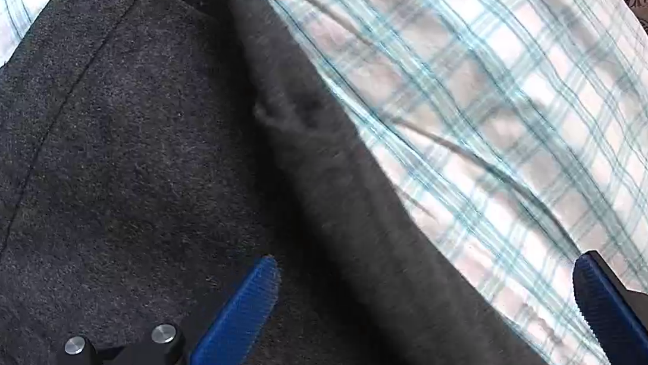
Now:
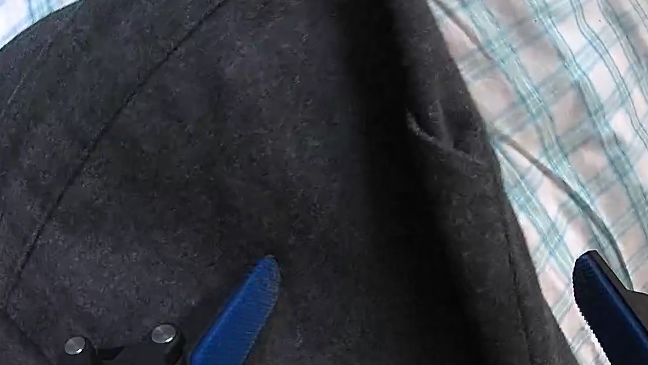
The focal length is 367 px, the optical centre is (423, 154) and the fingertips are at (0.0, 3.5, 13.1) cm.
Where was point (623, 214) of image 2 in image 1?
[553, 180]
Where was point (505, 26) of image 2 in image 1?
[384, 9]
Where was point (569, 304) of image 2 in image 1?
[500, 282]
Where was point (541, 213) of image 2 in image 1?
[451, 191]
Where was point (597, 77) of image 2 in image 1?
[499, 43]
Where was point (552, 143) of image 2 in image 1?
[455, 118]
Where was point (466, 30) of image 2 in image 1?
[342, 22]
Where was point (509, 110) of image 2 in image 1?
[398, 92]
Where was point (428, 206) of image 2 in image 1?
[288, 187]
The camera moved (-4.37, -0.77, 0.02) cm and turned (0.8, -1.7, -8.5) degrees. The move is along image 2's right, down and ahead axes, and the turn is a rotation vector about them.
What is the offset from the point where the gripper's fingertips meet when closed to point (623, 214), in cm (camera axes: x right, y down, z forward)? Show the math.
In image 1: (553, 180)
Lens distortion: too large to triangulate
Depth by eye ~ 19.5 cm
Right of the camera ~ 12.0 cm
Down from the camera ~ 3.6 cm
Offset = (right, down, depth) - fingertips = (12.0, 3.6, 19.5) - (0.0, 3.5, 13.1) = (12.0, 0.1, 6.4) cm
Between the fingers? no
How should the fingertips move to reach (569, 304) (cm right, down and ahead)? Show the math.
In image 1: (500, 282)
Lens distortion: too large to triangulate
Depth by eye ~ 17.5 cm
Right of the camera ~ 7.9 cm
Down from the camera ~ 8.1 cm
Offset = (right, down, depth) - fingertips = (7.9, 8.1, 17.5) - (0.0, 3.5, 13.1) = (7.9, 4.6, 4.4) cm
Between the fingers? no
